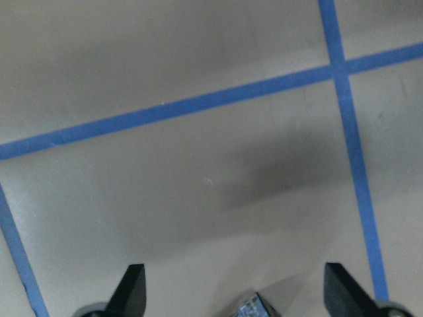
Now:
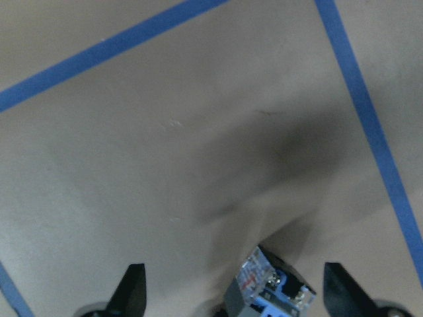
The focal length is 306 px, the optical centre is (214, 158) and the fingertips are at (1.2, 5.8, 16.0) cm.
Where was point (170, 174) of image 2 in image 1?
[194, 221]
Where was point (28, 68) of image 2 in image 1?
[95, 114]
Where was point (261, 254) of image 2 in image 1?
[258, 301]
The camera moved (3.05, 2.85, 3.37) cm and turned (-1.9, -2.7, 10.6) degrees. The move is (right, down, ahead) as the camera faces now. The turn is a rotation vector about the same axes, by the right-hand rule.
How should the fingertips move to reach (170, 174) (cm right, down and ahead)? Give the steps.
In image 1: (194, 221)
Lens distortion: small
Corrected for the turn = (194, 221) rotated by (1.9, 2.7, -10.6) degrees = (219, 212)
Shift in x = 219 - 170 = 49 px
Pixels from centre = 219 - 214 = 5 px
Depth = (focal length * move right - pixels from centre * move ahead) / shift = (306 * 3.05 - 5 * 3.37) / 49 = (933.3 - 16.85) / 49 = 916.45 / 49 = 18.7 cm
Right of the camera = (x - centre x) * depth / focal length = (170 - 214) * 18.7 / 306 = -2.7 cm
Down from the camera = (y - centre y) * depth / focal length = (174 - 158) * 18.7 / 306 = 1.0 cm
From the fingertips = (right, down, depth) - fingertips = (-2.7, 1.0, 18.7) - (1.2, 5.8, 16.0) = (-3.9, -4.8, 2.7) cm
Is that point where the fingertips would close? no
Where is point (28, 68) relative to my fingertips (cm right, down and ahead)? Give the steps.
In image 1: (95, 114)
Lens distortion: small
Corrected for the turn = (95, 114) rotated by (1.9, 2.7, -10.6) degrees = (104, 126)
Shift in x = 104 - 28 = 76 px
Pixels from centre = 104 - 214 = -110 px
Depth = (focal length * move right - pixels from centre * move ahead) / shift = (306 * 3.05 - (-110) * 3.37) / 76 = (933.3 - (-370.7)) / 76 = 1304 / 76 = 17.2 cm
Right of the camera = (x - centre x) * depth / focal length = (28 - 214) * 17.2 / 306 = -10.5 cm
Down from the camera = (y - centre y) * depth / focal length = (68 - 158) * 17.2 / 306 = -5.1 cm
From the fingertips = (right, down, depth) - fingertips = (-10.5, -5.1, 17.2) - (1.2, 5.8, 16.0) = (-11.7, -10.9, 1.2) cm
Is that point where the fingertips would close? no
